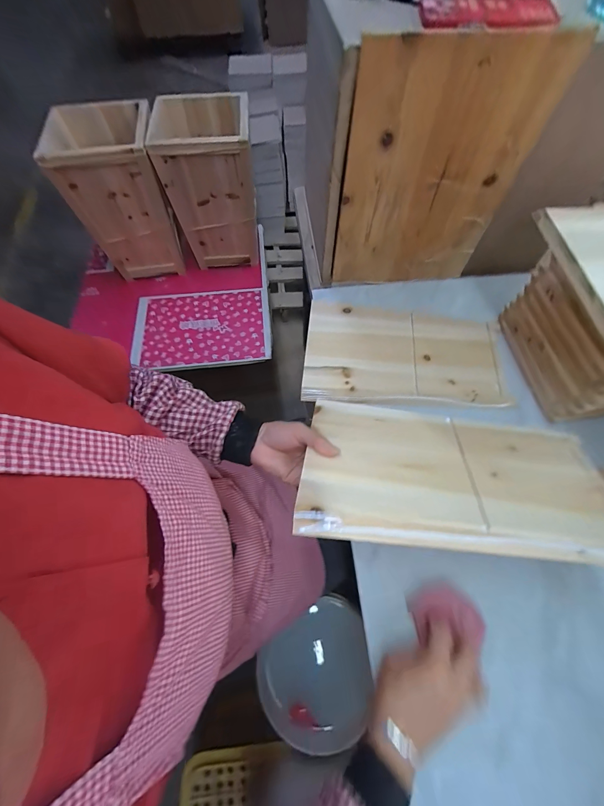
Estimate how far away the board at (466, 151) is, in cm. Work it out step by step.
Endpoints: (342, 57), (587, 55)
Physical size: about 41.0 cm
Size in the image = sqrt((587 - 342)^2 + (57 - 55)^2) = 245 px
Focal length: about 310 px
Distance from the camera = focal length * physical size / size in the image = 310 * 41.0 / 245 = 51.9 cm
